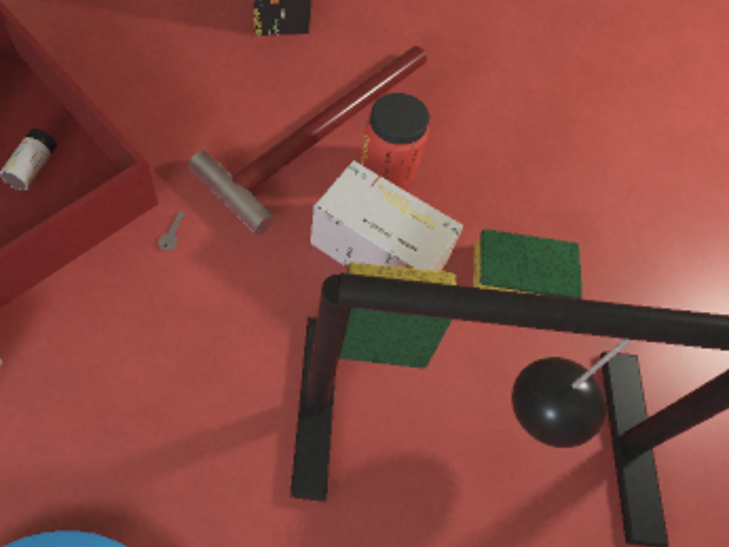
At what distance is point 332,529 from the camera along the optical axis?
1.980 ft

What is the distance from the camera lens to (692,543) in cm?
64.0

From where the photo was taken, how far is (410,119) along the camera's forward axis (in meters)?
0.685

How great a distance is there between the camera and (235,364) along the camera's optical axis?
654mm

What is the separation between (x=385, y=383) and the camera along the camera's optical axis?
0.665 meters

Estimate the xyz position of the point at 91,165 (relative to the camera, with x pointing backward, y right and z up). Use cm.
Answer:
(-72.8, -29.8, 11.7)

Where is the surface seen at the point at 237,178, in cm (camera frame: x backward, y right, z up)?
(-71.6, -13.3, 9.9)

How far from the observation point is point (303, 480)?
60.5 cm

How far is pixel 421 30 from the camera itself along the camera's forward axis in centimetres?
87.7

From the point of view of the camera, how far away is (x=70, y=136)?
742 mm
